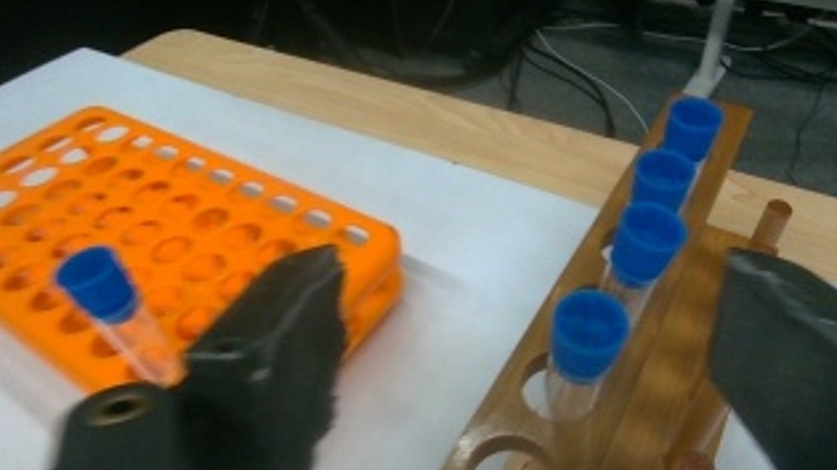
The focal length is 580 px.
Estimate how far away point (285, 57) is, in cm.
53.5
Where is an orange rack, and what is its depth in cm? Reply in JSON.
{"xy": [107, 181], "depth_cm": 29.7}
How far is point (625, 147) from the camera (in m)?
0.410
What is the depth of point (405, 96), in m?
0.473
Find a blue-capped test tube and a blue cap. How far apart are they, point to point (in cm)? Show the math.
Blue-capped test tube: at (91, 277), depth ≈ 15.5 cm
Blue cap: at (588, 314), depth ≈ 12.7 cm
Gap in the image plane ≈ 12.9 cm
Depth gap = 15.5 − 12.7 = 2.8 cm
Straight-line distance = √(gap in the image plane² + depth gap²) = √(12.9² + 2.8²) = 13.2 cm
